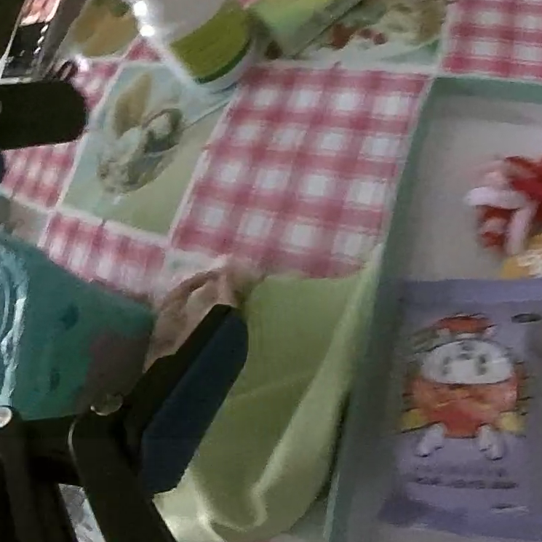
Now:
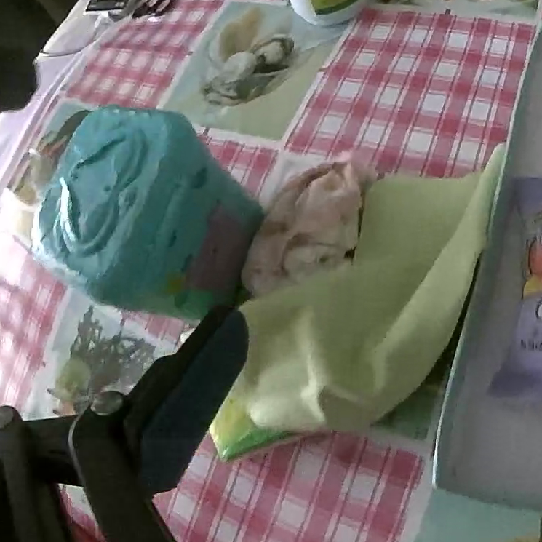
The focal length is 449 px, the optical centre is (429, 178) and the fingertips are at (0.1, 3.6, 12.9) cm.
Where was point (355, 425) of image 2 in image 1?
[256, 541]
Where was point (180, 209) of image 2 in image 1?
[54, 354]
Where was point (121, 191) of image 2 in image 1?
[2, 340]
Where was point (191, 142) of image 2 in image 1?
[53, 286]
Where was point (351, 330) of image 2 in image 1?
[233, 459]
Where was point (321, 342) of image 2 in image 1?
[203, 473]
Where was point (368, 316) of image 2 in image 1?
[248, 443]
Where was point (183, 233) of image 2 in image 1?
[65, 371]
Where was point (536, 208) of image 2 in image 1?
[419, 324]
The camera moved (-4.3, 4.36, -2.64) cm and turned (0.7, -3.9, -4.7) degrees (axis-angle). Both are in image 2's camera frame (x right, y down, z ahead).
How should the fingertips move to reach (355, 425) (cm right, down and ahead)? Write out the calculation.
Match in image 1: (256, 541)
Lens distortion: too large to triangulate
Estimated depth: about 15.2 cm
Right of the camera: about -2.8 cm
Down from the camera: about 9.5 cm
Offset = (right, down, depth) - fingertips = (-2.8, 9.5, 15.2) - (0.1, 3.6, 12.9) = (-2.9, 5.9, 2.3) cm
Would the fingertips close on that exact spot? no
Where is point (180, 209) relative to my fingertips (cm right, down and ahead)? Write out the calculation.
Match in image 1: (54, 354)
Lens distortion: too large to triangulate
Estimated depth: about 14.4 cm
Right of the camera: about -9.0 cm
Down from the camera: about 1.1 cm
Offset = (right, down, depth) - fingertips = (-9.0, 1.1, 14.4) - (0.1, 3.6, 12.9) = (-9.1, -2.5, 1.5) cm
Would the fingertips close on that exact spot? no
